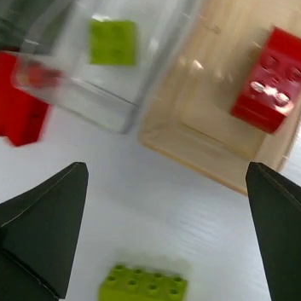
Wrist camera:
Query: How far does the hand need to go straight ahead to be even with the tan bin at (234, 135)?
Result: 73 millimeters forward.
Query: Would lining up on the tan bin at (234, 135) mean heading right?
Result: Yes
